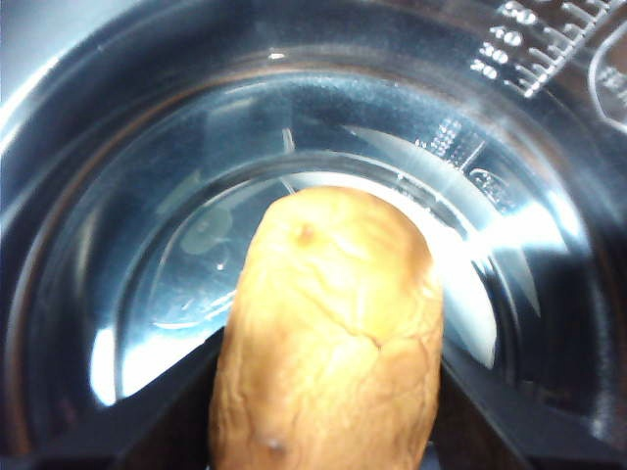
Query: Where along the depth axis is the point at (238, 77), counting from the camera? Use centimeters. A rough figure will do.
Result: Its depth is about 13 centimeters.
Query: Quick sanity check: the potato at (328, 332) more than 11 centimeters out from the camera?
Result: No.
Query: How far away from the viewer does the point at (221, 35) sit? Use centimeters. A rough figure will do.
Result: About 12 centimeters.
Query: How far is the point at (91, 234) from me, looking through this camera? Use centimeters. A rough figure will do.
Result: The point at (91, 234) sits about 14 centimeters away.
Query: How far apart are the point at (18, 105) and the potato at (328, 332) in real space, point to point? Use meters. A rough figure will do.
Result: I'd say 0.10 meters.
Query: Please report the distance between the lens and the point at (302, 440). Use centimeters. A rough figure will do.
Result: 8 centimeters from the camera.
